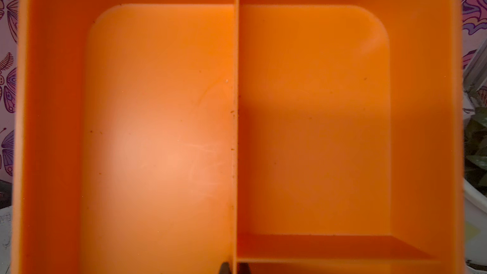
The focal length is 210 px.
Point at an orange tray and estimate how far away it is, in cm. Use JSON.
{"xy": [283, 100], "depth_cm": 10.1}
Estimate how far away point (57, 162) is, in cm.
8.7
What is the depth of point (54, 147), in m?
0.086
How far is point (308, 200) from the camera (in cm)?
10.1
